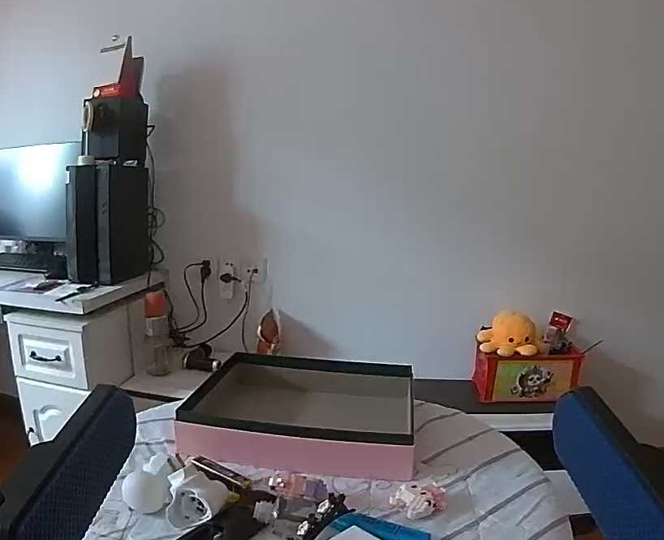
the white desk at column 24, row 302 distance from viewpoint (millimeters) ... 1213
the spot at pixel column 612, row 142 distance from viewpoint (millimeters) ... 1502
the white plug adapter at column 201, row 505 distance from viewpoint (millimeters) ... 440
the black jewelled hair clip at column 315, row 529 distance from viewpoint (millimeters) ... 402
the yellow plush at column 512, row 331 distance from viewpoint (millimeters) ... 1425
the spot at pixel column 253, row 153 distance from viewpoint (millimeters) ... 1633
